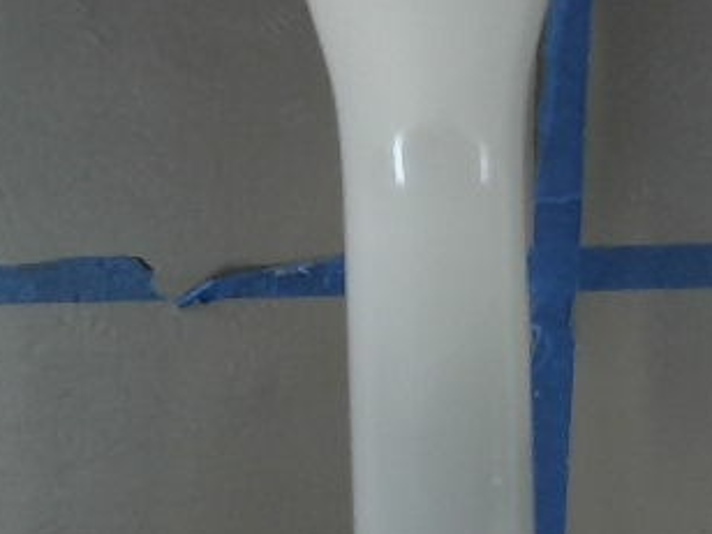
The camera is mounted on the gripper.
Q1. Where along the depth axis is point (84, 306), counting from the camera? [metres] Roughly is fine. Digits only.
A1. 0.22

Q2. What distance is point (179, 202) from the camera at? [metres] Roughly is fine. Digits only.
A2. 0.22

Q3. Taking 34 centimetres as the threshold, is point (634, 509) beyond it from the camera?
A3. No.

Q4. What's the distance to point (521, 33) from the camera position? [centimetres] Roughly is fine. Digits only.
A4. 13

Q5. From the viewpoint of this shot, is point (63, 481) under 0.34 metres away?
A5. Yes.

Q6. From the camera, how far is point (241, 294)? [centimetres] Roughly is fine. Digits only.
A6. 22

